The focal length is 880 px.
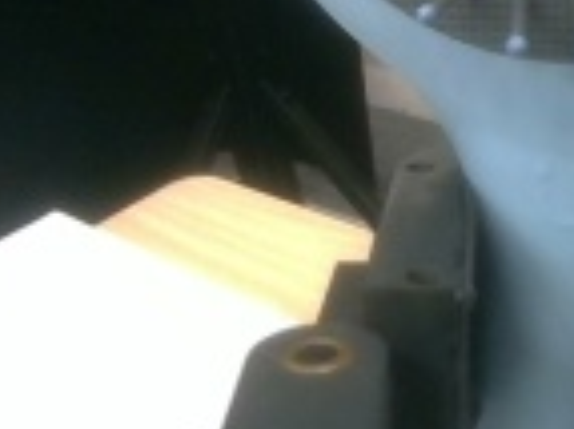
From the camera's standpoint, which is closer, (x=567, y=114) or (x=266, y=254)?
(x=567, y=114)

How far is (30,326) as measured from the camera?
1.560 feet

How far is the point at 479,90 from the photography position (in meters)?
0.085

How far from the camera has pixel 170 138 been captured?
145.2 cm

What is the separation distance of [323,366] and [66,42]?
123.6cm

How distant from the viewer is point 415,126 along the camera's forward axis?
2.122 m

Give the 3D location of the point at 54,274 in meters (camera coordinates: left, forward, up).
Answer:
(0.120, 0.510, -0.031)

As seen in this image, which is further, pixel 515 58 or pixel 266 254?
pixel 266 254

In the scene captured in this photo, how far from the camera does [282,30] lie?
1.551 metres

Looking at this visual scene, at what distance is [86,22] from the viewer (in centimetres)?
126.5

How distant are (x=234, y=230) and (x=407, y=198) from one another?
453 millimetres

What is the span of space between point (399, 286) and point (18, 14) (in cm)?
118.1

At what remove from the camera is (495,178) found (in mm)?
87

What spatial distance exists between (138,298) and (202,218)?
94mm

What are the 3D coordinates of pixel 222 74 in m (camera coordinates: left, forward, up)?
(0.101, 1.522, 0.239)

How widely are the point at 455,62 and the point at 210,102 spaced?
1.445 meters

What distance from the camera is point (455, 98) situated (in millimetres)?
86

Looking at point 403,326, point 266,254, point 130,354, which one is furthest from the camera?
point 266,254

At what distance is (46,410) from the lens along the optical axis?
420 mm

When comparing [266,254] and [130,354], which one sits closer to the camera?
[130,354]

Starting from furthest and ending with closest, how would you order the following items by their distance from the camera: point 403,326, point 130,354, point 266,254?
point 266,254, point 130,354, point 403,326

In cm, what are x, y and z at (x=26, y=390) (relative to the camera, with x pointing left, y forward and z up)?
(11.4, 43.5, -7.9)

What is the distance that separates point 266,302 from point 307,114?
1.165m
